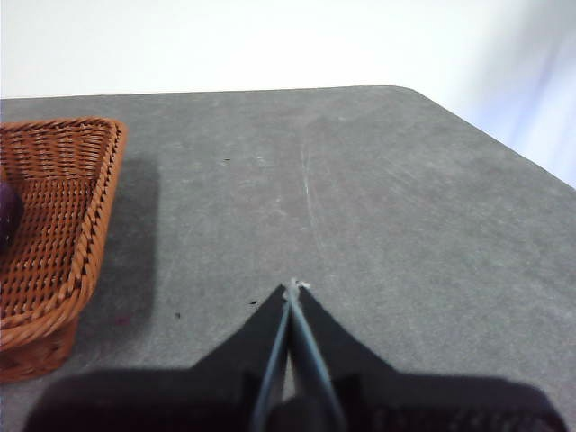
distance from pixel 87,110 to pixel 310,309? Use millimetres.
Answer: 635 mm.
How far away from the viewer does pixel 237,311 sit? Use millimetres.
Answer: 292 mm.
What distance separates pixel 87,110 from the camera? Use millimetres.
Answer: 624 mm.
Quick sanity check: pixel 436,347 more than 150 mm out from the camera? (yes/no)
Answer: Yes.
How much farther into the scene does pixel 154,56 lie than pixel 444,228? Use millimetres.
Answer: 270 mm.
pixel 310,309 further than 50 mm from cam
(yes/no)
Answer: Yes.
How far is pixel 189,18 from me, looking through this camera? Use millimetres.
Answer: 641 mm.
